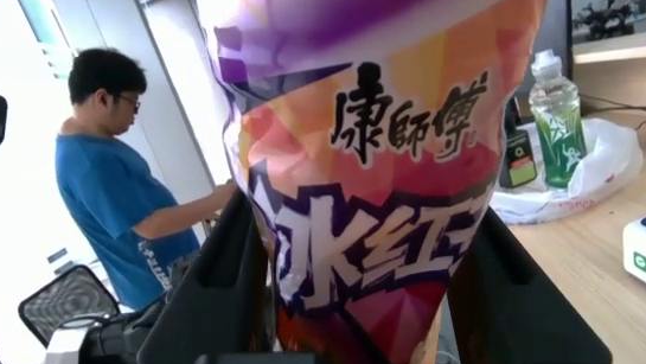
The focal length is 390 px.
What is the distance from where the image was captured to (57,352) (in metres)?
0.524

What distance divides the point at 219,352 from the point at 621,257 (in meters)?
0.506

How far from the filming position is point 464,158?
0.217ft

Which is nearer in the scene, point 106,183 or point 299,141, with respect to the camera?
point 299,141

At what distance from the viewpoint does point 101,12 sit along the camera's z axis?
7.751 ft

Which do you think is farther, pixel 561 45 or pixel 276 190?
pixel 561 45

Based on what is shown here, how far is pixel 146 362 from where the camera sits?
0.211 ft

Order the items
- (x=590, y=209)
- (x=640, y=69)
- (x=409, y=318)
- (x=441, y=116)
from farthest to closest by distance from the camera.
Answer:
(x=640, y=69) → (x=590, y=209) → (x=409, y=318) → (x=441, y=116)

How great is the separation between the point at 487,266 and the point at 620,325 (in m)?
0.369

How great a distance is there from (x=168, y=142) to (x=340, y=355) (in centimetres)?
280.0

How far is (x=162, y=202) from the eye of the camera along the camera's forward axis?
4.073ft

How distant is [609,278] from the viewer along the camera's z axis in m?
0.405

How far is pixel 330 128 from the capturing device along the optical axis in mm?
61

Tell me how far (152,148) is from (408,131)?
2.822 meters

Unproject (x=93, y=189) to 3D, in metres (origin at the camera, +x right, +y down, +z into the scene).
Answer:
(-0.660, 0.020, 1.102)

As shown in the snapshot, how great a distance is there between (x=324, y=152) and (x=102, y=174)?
1.227 meters

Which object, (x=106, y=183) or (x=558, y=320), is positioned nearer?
(x=558, y=320)

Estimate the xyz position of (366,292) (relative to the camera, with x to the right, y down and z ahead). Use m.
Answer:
(0.009, 0.022, 0.078)

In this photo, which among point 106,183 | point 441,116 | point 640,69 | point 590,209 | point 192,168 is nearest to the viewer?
point 441,116

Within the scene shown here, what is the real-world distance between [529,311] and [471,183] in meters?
0.028

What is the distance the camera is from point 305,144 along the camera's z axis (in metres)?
0.062

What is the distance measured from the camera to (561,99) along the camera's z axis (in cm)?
56.3

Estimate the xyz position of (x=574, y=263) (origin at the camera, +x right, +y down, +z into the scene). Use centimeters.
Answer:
(29.6, 9.6, 45.0)
